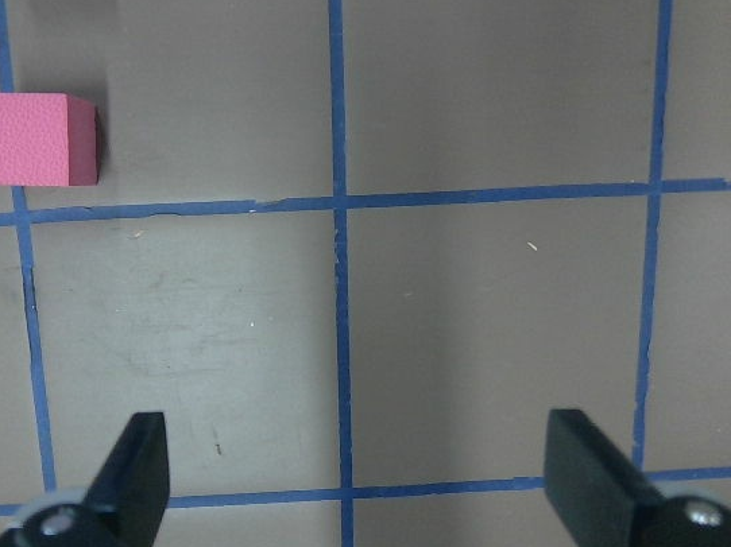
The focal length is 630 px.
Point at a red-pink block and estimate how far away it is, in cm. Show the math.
Position in the image: (34, 136)
Edges: (35, 93), (35, 185)
Size in the image = 185 - 93 = 92 px
Actual size ≈ 5.8 cm
Depth = focal length × actual size / size in the image = 630 × 5.8 / 92 = 39.7 cm
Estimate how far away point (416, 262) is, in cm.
48.5
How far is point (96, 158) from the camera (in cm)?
46.5
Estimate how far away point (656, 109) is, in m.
0.469
